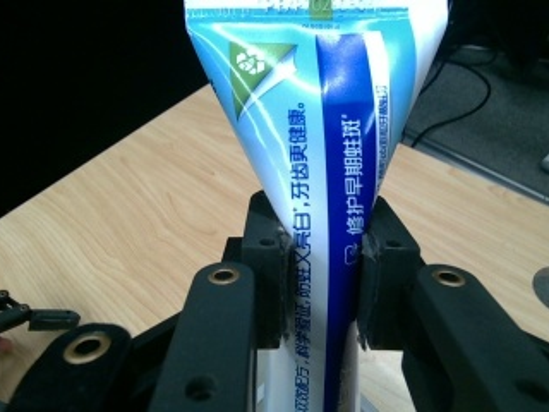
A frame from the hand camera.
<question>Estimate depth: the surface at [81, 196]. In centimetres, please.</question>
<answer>48.6</answer>
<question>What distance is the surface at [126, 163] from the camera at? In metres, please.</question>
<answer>0.514</answer>
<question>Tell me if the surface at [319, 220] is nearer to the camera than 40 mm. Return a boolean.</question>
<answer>False</answer>
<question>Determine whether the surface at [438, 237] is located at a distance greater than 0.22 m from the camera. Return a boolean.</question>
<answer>True</answer>
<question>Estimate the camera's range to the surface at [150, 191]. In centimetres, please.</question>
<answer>46.9</answer>
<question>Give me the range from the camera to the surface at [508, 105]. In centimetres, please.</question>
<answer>139.8</answer>
